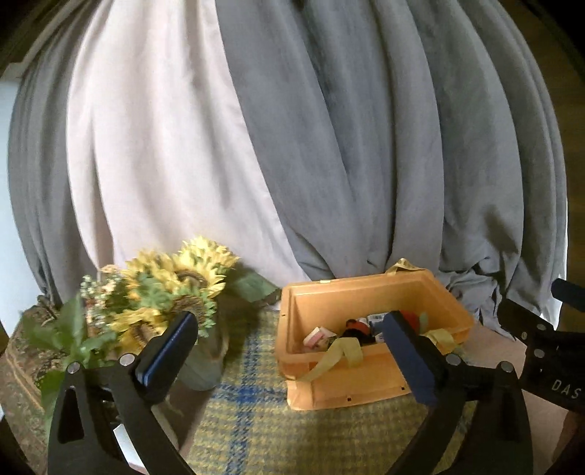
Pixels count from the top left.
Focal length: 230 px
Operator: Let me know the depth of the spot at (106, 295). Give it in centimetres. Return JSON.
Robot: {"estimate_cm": 22.8}
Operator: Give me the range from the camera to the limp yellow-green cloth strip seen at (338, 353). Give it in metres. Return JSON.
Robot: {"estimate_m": 0.240}
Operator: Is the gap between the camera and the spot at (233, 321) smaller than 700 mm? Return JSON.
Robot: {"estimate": true}
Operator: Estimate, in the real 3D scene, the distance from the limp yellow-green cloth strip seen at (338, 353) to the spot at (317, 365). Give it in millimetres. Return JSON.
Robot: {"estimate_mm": 29}
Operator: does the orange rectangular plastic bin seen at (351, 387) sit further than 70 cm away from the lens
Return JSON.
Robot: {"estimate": false}
